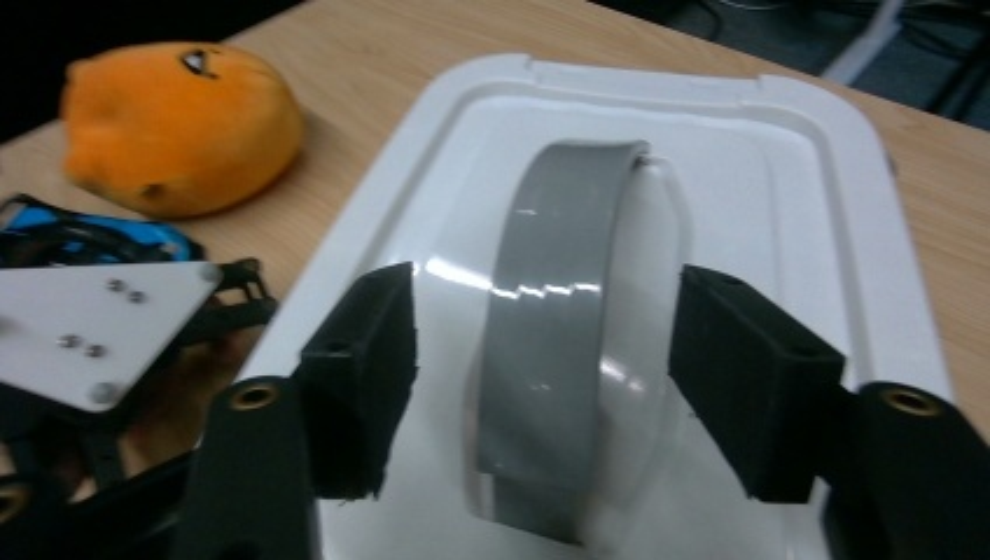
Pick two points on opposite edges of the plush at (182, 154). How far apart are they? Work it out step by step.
True size ≈ 10.8 cm
Opposite edges: (182, 43), (182, 215)
Size in pixels = 215 - 43 = 172 px
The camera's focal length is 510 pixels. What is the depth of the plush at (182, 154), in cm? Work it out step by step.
Depth = focal length · true size / size in pixels = 510 · 10.8 / 172 = 32.0 cm
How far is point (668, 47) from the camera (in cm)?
44.4
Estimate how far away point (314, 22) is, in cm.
52.6
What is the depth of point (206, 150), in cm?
30.8
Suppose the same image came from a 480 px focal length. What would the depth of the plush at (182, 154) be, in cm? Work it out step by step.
Depth = focal length · true size / size in pixels = 480 · 10.8 / 172 = 30.1 cm
